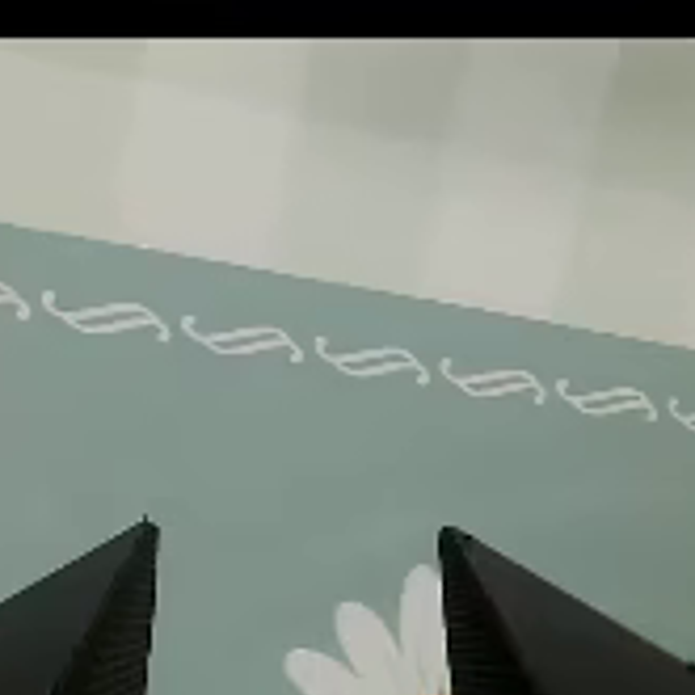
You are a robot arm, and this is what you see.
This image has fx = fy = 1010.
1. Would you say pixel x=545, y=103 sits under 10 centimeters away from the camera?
no
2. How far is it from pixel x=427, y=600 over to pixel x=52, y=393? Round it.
12 centimeters
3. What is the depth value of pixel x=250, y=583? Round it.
27 centimeters
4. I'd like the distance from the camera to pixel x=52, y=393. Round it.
25 centimeters
